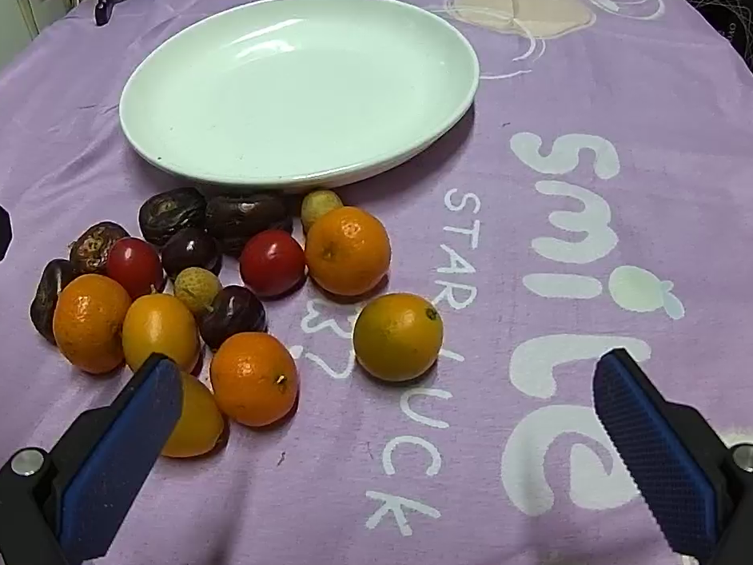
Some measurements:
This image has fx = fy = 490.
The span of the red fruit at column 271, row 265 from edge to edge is 1.2 in.
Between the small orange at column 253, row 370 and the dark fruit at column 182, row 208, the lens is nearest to the small orange.
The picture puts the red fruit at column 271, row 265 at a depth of 8.7 in.
